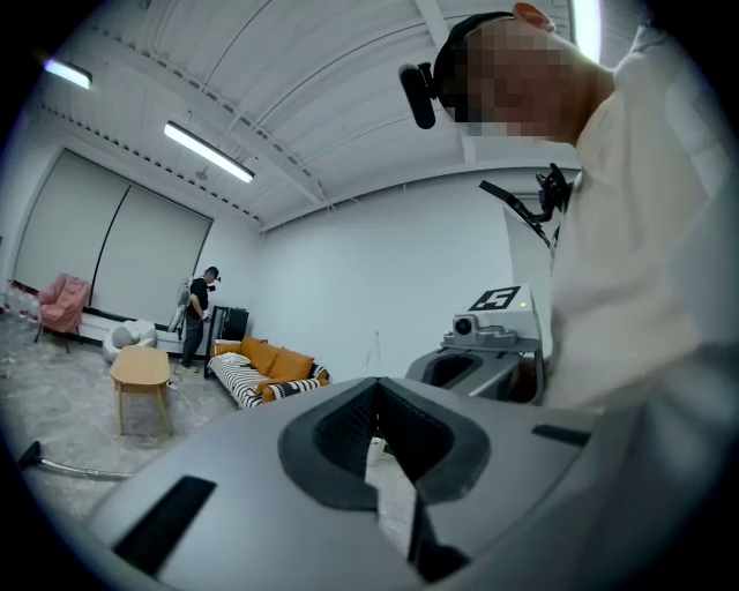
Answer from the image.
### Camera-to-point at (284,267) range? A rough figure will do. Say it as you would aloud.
Two hundred sixty centimetres.

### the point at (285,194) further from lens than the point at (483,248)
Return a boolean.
True

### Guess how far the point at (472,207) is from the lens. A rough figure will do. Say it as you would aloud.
One hundred forty-four centimetres.

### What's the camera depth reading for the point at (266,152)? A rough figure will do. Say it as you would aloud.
One hundred forty-four centimetres.

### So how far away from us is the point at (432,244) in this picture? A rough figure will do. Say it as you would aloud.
One hundred fifty-six centimetres.

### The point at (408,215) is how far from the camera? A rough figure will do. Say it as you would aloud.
One hundred seventy-five centimetres.

